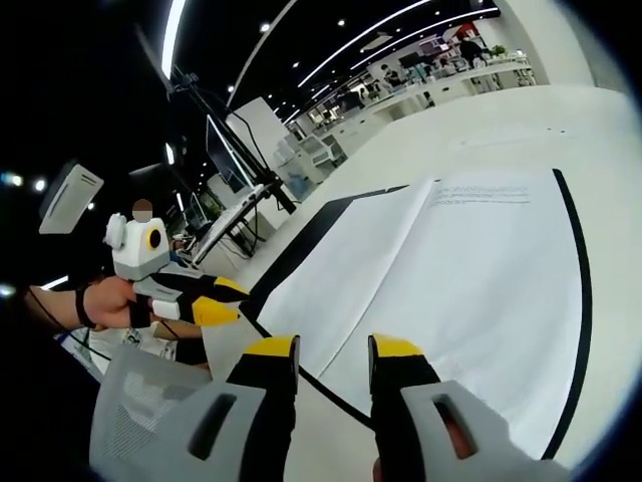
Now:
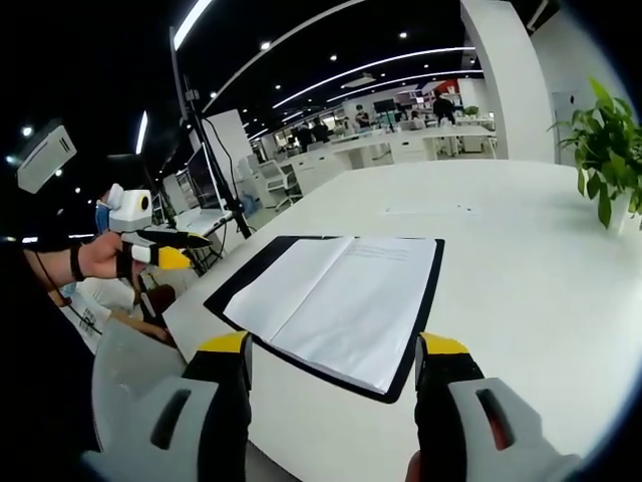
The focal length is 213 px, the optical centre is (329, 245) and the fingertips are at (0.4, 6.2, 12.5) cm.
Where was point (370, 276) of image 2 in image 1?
[481, 228]
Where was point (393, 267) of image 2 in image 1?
[515, 211]
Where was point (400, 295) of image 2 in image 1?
[546, 251]
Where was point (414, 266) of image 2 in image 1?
[545, 207]
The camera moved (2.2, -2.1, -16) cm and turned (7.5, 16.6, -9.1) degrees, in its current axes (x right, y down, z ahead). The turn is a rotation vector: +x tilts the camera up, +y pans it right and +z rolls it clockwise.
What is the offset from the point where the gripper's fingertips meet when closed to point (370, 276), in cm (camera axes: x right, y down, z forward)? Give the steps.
Same point in image 1: (481, 228)
Lens distortion: too large to triangulate
Depth ≈ 35.4 cm
Right of the camera ≈ 7.1 cm
Down from the camera ≈ 5.2 cm
Offset = (right, down, depth) − fingertips = (7.1, 5.2, 35.4) − (0.4, 6.2, 12.5) = (6.7, -1.0, 22.9) cm
Between the fingers? no
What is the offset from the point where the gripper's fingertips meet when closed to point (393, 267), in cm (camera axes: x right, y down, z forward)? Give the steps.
Same point in image 1: (515, 211)
Lens distortion: too large to triangulate
Depth ≈ 35.5 cm
Right of the camera ≈ 11.2 cm
Down from the camera ≈ 3.8 cm
Offset = (right, down, depth) − fingertips = (11.2, 3.8, 35.5) − (0.4, 6.2, 12.5) = (10.8, -2.4, 23.0) cm
Between the fingers? no
